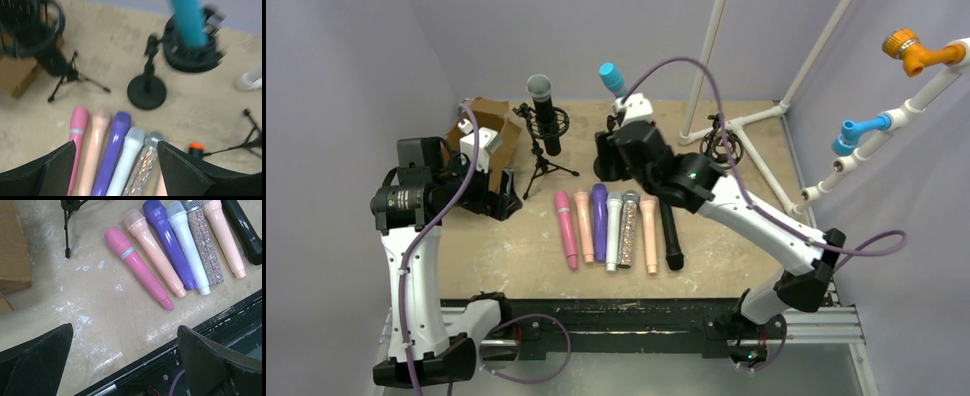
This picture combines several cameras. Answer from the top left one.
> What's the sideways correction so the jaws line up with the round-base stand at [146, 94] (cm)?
8.0 right
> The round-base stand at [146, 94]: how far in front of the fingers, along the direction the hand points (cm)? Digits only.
28.5
